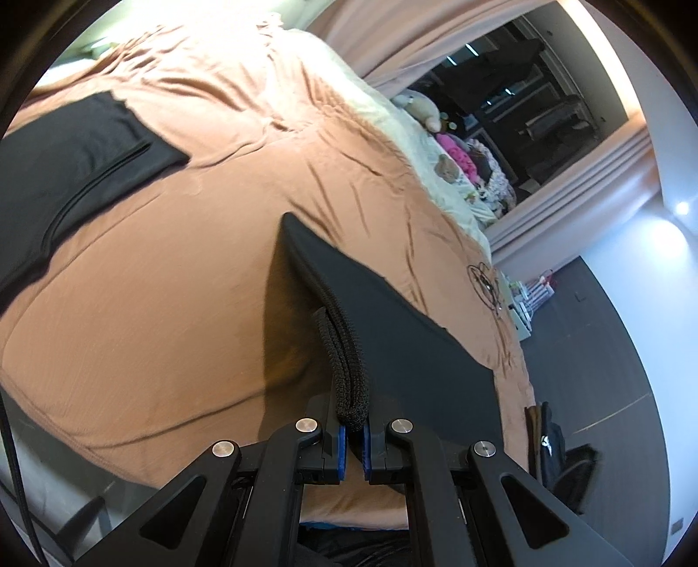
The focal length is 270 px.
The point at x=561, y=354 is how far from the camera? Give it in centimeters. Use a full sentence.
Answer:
The distance from the camera to the point at x=561, y=354 is 145.9 centimeters.
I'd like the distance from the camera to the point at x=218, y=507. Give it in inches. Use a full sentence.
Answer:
The camera sees the point at x=218, y=507 at a depth of 1.7 inches.
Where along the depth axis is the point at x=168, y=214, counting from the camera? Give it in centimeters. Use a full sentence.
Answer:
From the lens, the point at x=168, y=214 is about 22.1 centimeters away.
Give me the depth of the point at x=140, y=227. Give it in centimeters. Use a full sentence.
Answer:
The distance between the lens and the point at x=140, y=227 is 19.0 centimeters.
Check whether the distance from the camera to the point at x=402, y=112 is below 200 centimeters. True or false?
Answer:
True.
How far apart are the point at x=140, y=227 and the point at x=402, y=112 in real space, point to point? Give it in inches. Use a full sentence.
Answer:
A string stretched from the point at x=140, y=227 to the point at x=402, y=112 would measure 63.5 inches.
